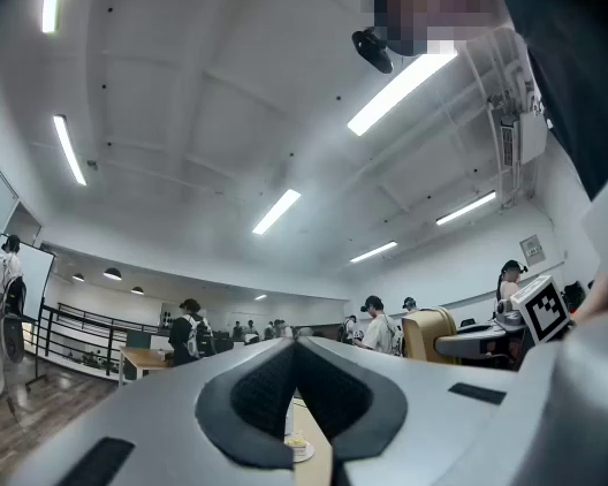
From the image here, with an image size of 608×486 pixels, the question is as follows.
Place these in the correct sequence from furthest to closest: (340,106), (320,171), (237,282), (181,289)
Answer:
(181,289) → (237,282) → (320,171) → (340,106)

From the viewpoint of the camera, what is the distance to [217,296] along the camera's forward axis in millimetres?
6560

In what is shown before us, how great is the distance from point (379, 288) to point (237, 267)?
4.341 meters

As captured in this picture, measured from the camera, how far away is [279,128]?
228.1 cm

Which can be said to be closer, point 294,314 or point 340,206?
point 340,206

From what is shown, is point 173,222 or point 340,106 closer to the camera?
point 340,106

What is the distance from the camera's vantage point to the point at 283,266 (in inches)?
184.99

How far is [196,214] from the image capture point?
3.631m

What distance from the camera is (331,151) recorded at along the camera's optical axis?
8.607 ft

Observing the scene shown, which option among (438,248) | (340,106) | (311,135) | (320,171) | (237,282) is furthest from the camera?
(438,248)

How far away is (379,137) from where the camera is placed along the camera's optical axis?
236.4 cm

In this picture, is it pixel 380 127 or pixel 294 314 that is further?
pixel 294 314

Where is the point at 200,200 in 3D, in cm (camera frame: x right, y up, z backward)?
(-222.5, 93.8, -339.0)

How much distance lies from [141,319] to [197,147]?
7.252m

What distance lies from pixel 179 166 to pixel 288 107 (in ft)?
7.156

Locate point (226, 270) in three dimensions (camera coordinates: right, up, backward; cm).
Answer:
(-174.4, -60.1, -365.5)

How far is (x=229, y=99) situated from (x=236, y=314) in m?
7.106

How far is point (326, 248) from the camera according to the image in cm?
520.8

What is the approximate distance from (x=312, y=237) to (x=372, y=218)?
5.328ft

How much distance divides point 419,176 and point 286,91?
2.748 m

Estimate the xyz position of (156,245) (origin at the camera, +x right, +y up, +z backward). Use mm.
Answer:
(-2975, -24, -2845)

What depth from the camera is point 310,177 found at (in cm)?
307.9

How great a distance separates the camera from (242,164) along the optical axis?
2784 mm
